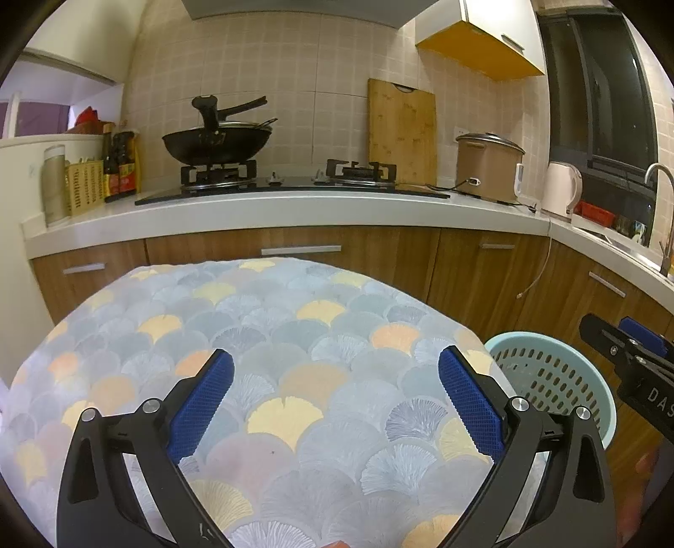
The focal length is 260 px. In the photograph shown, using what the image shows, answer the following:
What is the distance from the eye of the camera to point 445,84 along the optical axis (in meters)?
0.877

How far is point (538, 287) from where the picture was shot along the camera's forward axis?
66.8cm

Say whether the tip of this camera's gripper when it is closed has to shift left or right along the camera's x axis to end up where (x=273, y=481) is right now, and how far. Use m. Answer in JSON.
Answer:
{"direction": "left", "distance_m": 0.042}

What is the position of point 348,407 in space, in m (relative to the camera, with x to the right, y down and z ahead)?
(0.009, 0.103, 0.190)

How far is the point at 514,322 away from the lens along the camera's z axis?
0.759 meters

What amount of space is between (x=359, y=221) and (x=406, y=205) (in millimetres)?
99

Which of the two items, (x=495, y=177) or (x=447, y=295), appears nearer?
(x=447, y=295)

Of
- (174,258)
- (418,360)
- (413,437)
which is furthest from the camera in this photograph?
(174,258)

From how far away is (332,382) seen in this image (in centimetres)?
21.3

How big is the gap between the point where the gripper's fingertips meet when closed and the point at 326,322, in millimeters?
159

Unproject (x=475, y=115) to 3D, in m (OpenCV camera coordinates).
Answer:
(0.688, -0.819, 0.966)

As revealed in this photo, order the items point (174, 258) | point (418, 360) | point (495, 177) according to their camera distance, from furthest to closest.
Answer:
1. point (495, 177)
2. point (174, 258)
3. point (418, 360)

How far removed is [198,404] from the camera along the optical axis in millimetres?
74

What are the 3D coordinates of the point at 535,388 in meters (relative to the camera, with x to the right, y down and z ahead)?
(0.381, 0.210, 0.356)

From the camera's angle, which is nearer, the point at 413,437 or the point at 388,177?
the point at 413,437

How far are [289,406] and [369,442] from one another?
0.227 feet

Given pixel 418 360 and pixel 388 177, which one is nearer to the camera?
pixel 418 360

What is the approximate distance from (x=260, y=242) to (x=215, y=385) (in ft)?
1.221

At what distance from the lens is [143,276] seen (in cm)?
33.0

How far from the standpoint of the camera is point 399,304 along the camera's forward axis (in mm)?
331

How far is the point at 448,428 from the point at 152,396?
9.84 inches

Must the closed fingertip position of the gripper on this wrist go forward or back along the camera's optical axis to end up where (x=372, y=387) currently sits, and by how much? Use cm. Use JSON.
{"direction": "forward", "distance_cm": 7.9}

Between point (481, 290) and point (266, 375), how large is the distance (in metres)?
0.627

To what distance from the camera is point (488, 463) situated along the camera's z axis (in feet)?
0.442

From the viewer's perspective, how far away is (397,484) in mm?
129

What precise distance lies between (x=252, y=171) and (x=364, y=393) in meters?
0.652

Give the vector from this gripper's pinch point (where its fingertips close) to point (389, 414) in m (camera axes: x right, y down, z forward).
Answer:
(0.041, 0.073, 0.054)
